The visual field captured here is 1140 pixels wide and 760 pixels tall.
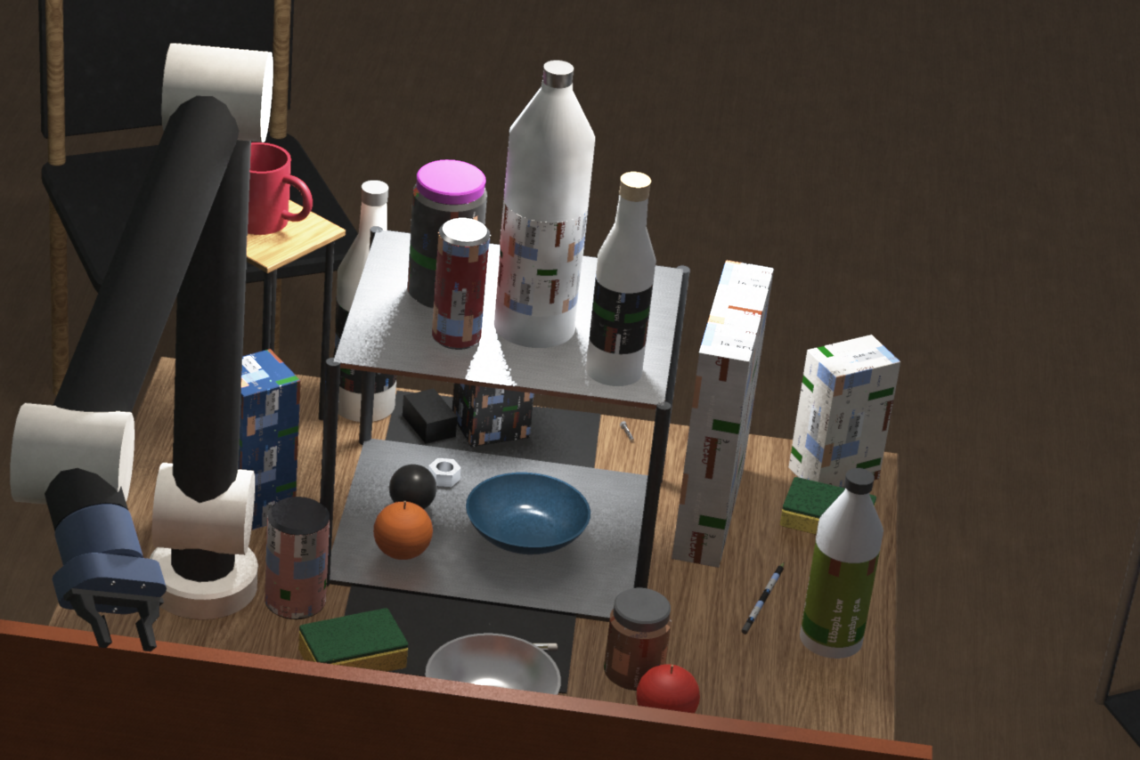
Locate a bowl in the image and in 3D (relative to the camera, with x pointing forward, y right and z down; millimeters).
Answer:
(527, 512), at (3178, -48, 151)

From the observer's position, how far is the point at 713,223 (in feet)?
18.076

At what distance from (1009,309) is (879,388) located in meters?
2.173

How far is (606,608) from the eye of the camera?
3.051 m

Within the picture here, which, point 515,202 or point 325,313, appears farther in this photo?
point 325,313

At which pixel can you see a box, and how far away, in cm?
(843, 410), 321.5 cm

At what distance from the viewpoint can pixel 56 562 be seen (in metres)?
4.441

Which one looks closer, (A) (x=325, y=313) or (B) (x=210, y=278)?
(B) (x=210, y=278)

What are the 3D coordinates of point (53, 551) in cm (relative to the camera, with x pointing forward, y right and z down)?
(446.5, -82.8, 27.5)

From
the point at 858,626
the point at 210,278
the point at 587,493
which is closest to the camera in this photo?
the point at 210,278

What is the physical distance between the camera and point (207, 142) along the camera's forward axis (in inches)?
105.61

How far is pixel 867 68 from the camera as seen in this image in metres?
6.128

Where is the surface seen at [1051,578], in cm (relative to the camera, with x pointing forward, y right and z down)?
(463.4, 80.1, 33.1)

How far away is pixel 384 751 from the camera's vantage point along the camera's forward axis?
106.35 inches

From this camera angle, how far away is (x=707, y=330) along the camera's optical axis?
3.026 metres

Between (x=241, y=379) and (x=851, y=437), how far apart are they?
72.1 cm

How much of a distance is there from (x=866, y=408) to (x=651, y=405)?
0.438 metres

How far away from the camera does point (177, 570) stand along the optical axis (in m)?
2.986

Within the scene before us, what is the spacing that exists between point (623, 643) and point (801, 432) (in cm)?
47.0
